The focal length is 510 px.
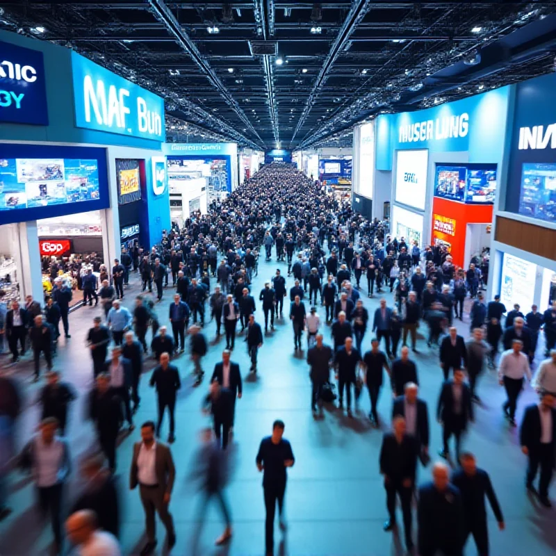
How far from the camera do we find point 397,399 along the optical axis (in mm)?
5805

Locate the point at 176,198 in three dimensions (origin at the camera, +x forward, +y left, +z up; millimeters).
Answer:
(28703, 5732, 4511)

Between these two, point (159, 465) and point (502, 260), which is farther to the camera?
point (502, 260)

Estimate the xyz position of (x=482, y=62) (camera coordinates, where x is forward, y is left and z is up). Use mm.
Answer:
(17250, -6972, 7351)

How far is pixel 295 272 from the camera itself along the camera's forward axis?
1436cm

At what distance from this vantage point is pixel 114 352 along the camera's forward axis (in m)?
6.76

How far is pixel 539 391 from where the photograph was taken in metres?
7.01

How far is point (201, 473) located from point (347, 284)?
693 cm

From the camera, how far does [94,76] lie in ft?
50.3

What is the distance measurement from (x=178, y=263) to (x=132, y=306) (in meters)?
2.07

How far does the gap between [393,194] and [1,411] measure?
23.1 metres

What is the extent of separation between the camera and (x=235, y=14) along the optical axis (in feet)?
47.1

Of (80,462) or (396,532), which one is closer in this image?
(396,532)

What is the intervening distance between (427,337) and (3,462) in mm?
8837

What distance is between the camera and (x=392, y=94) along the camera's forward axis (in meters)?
23.7

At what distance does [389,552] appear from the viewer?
4.94 meters

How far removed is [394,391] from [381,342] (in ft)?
12.9

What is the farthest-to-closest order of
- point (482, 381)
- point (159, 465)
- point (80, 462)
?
point (482, 381), point (80, 462), point (159, 465)

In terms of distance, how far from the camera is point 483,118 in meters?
15.5

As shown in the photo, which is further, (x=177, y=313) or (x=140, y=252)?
(x=140, y=252)

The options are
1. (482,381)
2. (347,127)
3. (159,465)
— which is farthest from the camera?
(347,127)

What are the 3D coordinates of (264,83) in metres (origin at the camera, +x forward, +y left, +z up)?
(24.14, 0.65, 9.29)

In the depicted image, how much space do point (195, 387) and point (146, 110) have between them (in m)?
15.9
